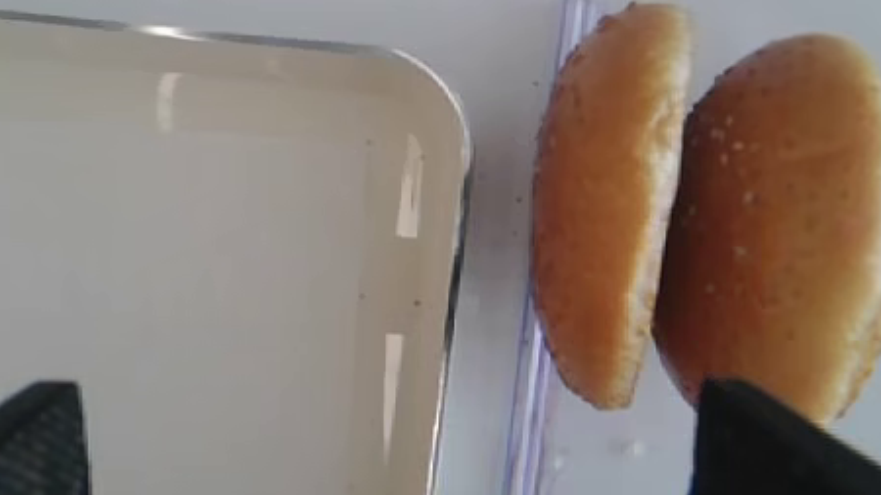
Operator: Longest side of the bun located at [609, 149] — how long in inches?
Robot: 3
